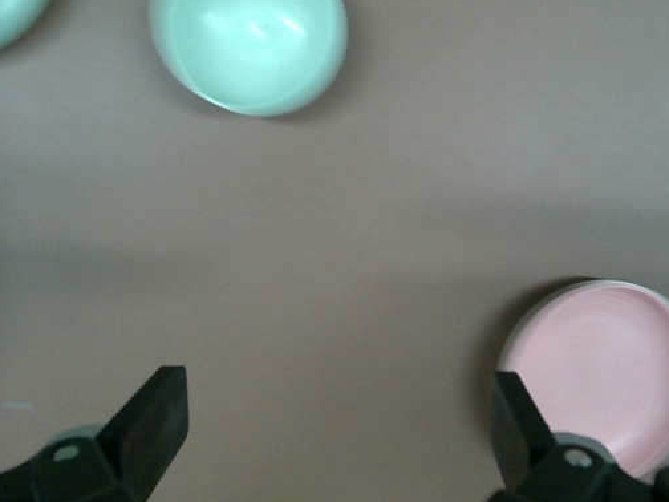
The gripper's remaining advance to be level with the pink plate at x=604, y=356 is 0.319 m.
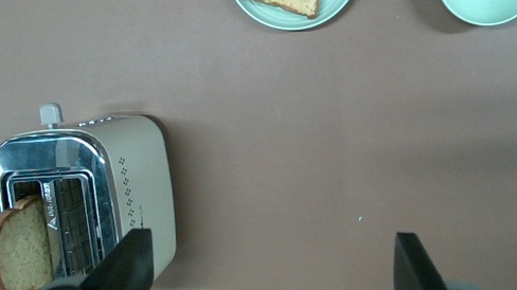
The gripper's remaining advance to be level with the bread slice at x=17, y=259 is 0.287 m.
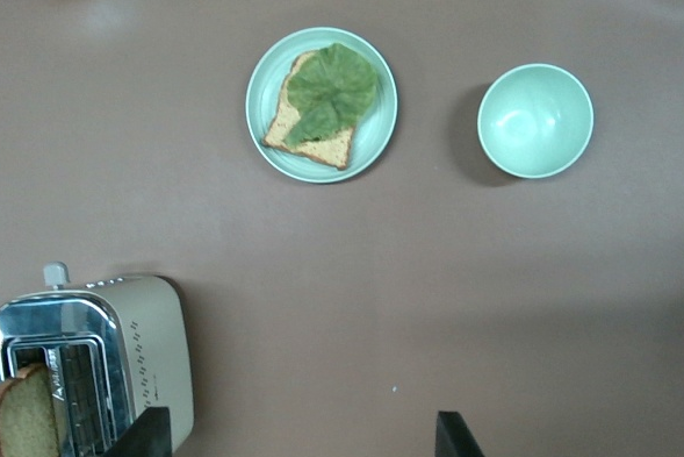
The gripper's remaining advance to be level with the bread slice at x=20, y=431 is 0.288 m.
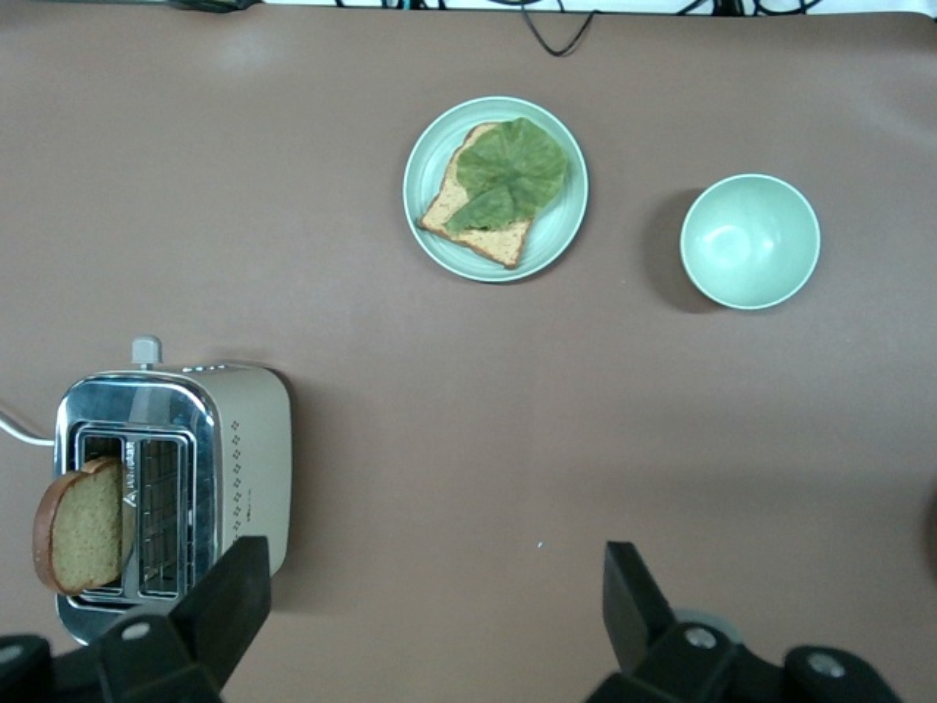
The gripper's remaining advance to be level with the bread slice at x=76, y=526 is 0.296 m.
